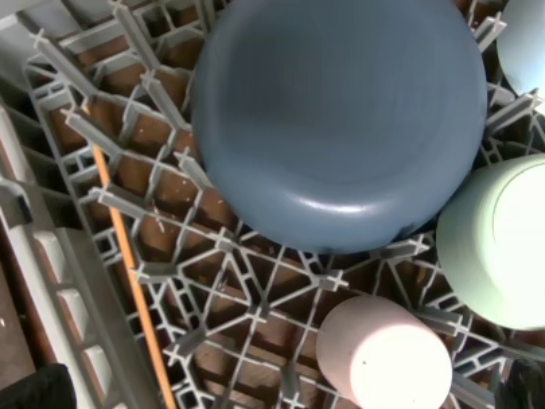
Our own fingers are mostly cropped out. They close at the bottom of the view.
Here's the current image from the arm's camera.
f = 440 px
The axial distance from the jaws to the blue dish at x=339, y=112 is 188 mm.
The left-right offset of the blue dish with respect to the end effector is 33 mm to the right.
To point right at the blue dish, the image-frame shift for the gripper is up.
